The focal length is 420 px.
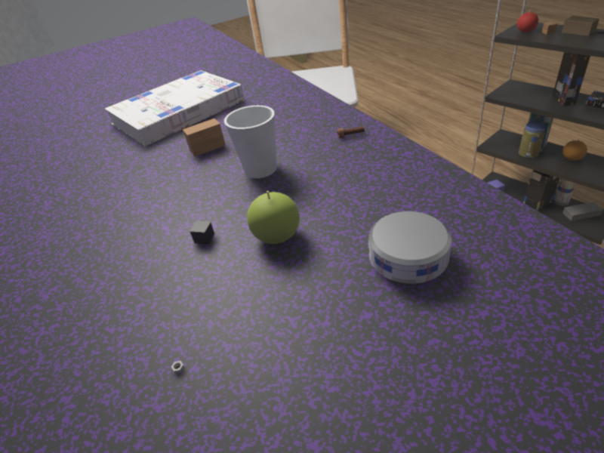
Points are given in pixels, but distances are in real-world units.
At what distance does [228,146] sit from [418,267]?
1.394ft

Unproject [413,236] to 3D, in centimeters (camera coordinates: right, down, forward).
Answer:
(11.6, 1.1, 44.0)

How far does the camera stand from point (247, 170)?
62.4 cm

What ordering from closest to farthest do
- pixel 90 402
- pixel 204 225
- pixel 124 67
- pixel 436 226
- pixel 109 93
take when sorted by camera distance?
1. pixel 90 402
2. pixel 436 226
3. pixel 204 225
4. pixel 109 93
5. pixel 124 67

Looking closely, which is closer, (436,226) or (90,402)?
(90,402)

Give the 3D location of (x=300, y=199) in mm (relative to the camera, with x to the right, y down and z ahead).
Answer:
(-3, -37, 574)

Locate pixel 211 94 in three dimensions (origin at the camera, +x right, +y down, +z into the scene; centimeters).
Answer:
(-17.6, -25.5, 81.6)

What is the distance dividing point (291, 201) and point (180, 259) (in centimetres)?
15.4

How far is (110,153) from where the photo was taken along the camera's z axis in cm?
75.1

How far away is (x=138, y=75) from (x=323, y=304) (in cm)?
90.0

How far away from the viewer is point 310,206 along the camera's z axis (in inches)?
22.04

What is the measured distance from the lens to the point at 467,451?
0.31 m

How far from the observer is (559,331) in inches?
14.77

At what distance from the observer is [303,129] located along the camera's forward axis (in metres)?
0.73

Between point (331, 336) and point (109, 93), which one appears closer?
point (331, 336)

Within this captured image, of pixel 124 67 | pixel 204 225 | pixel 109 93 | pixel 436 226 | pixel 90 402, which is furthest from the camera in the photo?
pixel 124 67

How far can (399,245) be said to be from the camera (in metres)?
0.43

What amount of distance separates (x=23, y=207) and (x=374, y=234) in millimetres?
546

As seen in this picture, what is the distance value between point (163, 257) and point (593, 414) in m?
0.45

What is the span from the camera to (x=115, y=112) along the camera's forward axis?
31.74 inches

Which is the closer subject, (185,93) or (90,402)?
(90,402)

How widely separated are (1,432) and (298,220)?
0.34 m

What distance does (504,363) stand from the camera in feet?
1.18
